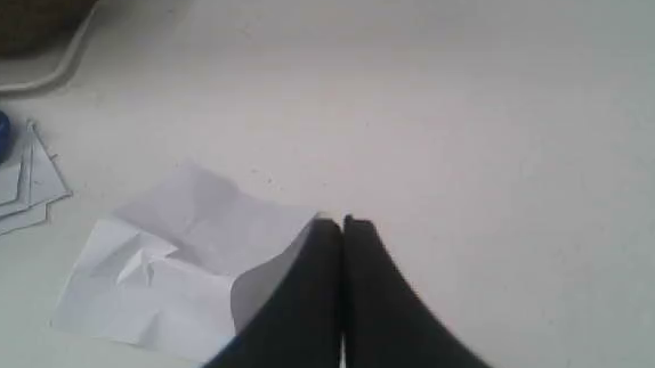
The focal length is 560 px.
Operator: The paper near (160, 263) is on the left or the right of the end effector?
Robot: left
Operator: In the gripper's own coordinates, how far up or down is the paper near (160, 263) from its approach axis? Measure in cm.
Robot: down: 11.4 centimetres
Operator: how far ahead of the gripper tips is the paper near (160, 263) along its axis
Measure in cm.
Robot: 15.7 centimetres
